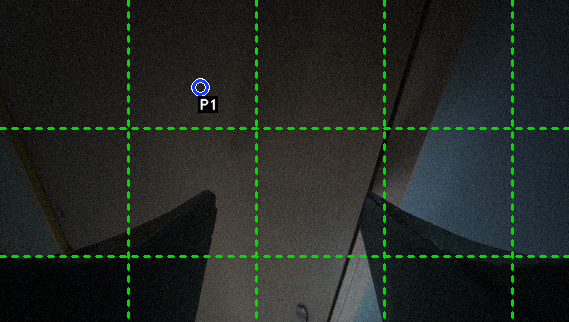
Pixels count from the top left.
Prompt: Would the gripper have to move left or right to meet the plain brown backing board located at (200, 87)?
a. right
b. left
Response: b

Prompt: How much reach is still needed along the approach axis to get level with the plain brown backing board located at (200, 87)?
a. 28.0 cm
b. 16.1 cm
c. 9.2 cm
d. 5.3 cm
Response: d

